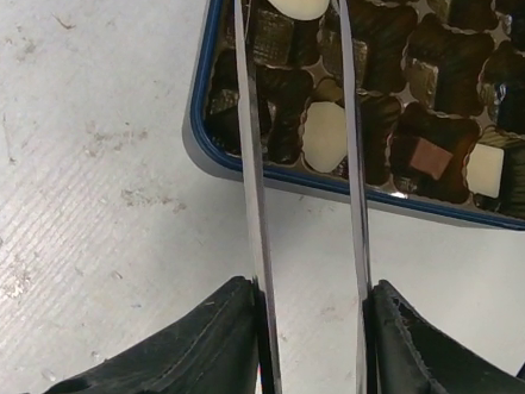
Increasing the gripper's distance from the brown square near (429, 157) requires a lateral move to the left.
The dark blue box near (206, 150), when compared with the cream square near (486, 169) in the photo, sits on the left.
